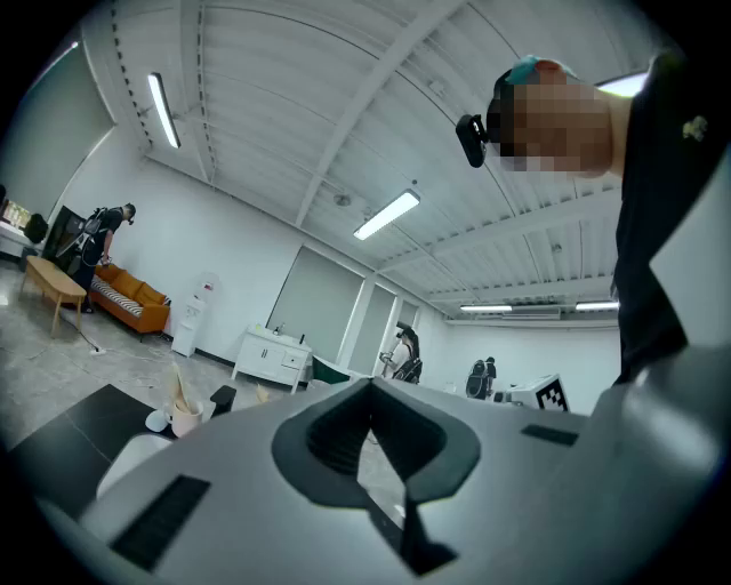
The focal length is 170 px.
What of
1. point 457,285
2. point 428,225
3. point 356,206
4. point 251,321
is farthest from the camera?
point 457,285

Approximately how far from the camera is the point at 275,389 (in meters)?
2.269

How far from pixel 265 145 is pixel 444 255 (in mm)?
2982

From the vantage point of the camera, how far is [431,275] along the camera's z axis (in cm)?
352.1

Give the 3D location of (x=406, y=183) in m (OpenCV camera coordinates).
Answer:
(0.452, -1.225, 1.708)

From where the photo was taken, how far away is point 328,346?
333.8cm

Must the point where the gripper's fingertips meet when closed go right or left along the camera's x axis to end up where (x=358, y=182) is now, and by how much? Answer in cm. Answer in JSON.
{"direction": "left", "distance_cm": 9.8}

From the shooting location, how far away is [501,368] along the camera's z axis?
3353mm

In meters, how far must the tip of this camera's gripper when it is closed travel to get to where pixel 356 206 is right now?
2.124

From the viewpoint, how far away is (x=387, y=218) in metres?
1.895

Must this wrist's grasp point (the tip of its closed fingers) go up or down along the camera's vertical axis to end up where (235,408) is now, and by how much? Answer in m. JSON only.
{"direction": "down", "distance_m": 1.169}

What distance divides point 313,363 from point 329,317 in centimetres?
99.8

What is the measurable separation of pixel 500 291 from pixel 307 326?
12.448ft

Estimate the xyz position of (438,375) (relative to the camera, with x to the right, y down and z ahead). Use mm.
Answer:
(2184, 2487, 4686)

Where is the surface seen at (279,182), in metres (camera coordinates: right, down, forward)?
(-1.296, -1.670, 2.175)

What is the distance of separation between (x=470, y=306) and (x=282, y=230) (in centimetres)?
422.0

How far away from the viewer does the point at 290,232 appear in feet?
9.971

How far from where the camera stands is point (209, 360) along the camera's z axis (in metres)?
2.046

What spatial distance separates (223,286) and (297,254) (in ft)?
4.684

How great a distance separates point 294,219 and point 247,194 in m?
0.980

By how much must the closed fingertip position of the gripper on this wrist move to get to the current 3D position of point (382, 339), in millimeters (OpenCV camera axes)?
(380, 1049, 3839)

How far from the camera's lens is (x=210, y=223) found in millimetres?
2248

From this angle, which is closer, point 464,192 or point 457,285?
point 464,192

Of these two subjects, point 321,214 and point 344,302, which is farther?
point 344,302

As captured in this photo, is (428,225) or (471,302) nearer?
(428,225)

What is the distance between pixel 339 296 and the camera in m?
3.550

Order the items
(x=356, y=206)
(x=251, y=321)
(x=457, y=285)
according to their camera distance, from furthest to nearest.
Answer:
(x=457, y=285)
(x=251, y=321)
(x=356, y=206)
